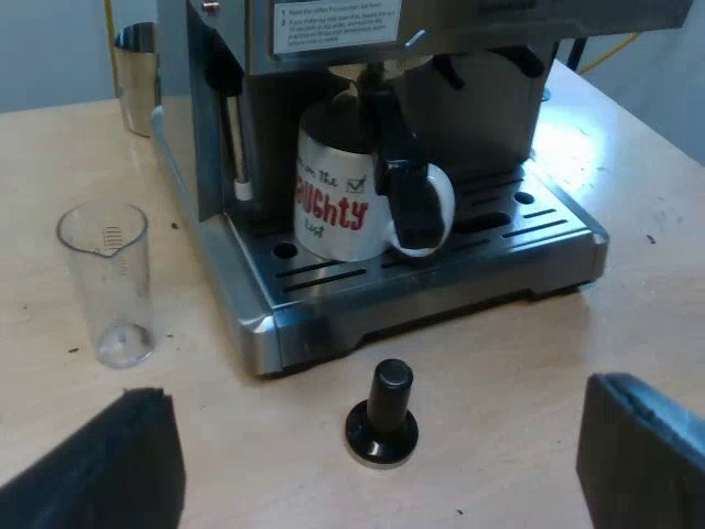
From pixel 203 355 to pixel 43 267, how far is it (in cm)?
16.1

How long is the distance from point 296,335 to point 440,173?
0.15m

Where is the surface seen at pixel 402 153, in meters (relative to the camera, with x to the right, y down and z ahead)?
(0.021, -0.067, 0.349)

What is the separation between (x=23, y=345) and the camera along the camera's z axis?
0.48 m

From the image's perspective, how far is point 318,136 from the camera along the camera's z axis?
44.2cm

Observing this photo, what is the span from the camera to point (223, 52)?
43.4 cm

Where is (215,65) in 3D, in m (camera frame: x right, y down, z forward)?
(-0.094, -0.139, 0.433)

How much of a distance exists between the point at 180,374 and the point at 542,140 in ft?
1.65

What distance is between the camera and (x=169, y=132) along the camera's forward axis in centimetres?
57.1

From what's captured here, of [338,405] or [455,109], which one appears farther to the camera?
[455,109]

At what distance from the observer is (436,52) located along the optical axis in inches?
14.85

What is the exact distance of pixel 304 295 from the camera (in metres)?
0.47

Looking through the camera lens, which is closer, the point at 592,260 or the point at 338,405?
the point at 338,405

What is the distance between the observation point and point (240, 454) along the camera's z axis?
43.6 centimetres

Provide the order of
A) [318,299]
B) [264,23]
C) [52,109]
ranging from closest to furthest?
[264,23] → [318,299] → [52,109]

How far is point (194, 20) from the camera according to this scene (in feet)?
1.41

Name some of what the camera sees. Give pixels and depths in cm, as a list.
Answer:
- drip tray (442,289): 50.1 cm

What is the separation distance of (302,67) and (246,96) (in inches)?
4.78
